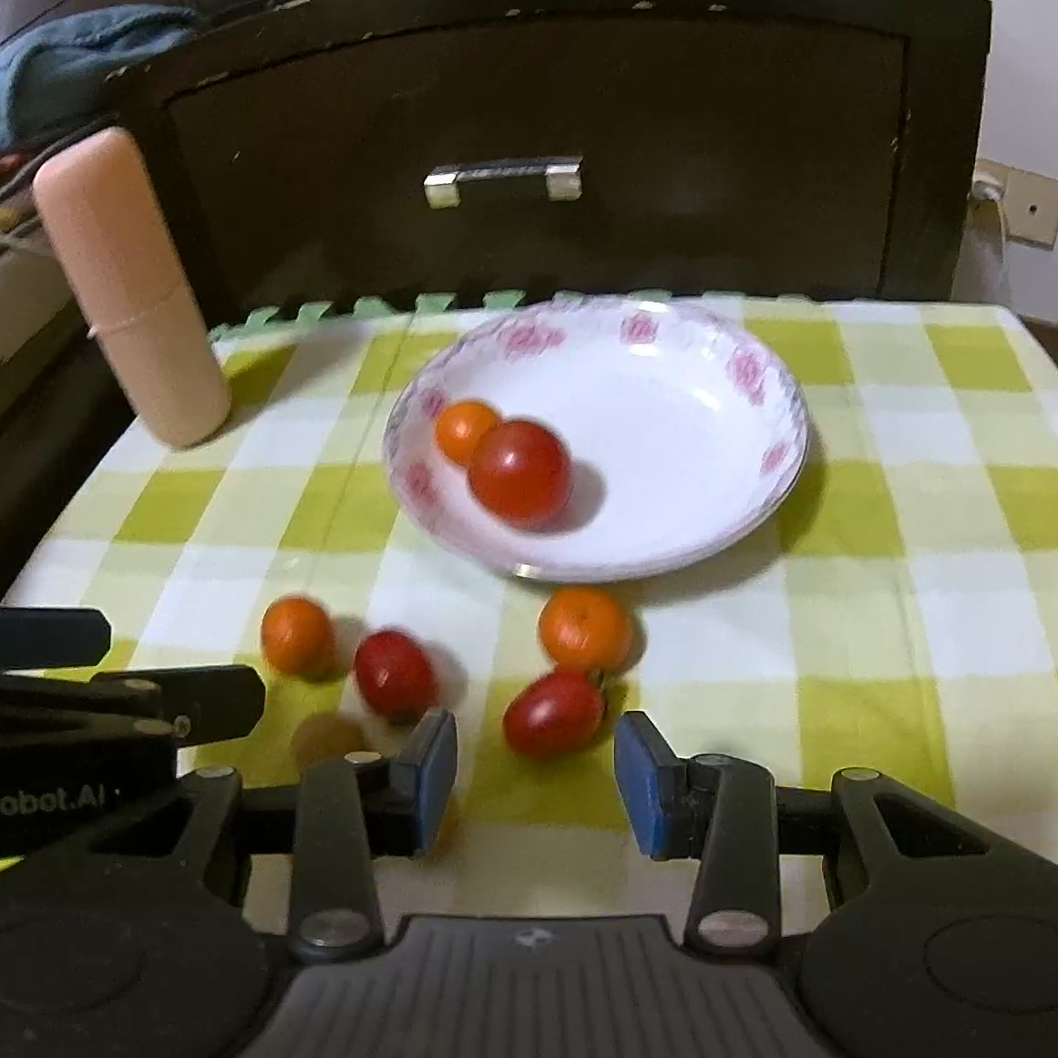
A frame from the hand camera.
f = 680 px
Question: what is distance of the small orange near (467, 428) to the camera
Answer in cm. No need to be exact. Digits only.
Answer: 29

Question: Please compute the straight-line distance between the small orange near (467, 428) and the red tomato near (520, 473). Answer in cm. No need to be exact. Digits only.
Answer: 5

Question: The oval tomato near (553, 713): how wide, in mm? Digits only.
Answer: 36

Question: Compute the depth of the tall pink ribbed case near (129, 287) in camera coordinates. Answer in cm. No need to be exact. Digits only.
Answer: 28

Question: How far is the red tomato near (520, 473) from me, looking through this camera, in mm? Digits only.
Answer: 259

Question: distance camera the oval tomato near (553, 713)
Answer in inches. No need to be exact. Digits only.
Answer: 9

